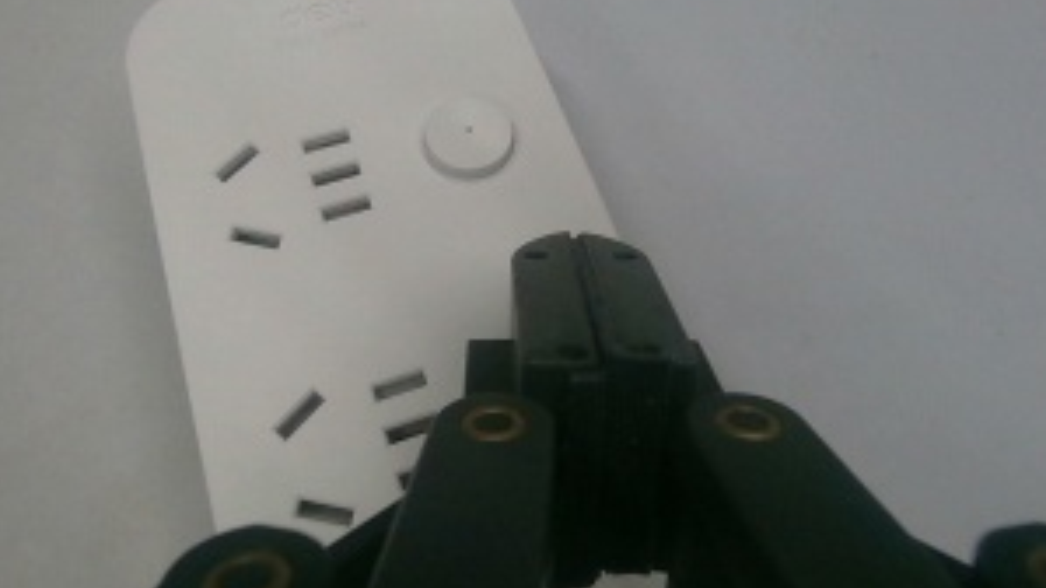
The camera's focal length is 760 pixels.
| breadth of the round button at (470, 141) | 0.6 inches |
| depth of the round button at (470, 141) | 4.8 inches |
